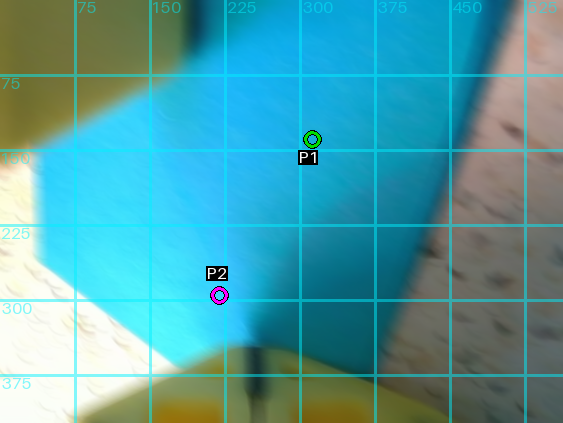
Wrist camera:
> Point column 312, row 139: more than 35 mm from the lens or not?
Yes.
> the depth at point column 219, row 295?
95 mm.
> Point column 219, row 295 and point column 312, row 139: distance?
39 mm.
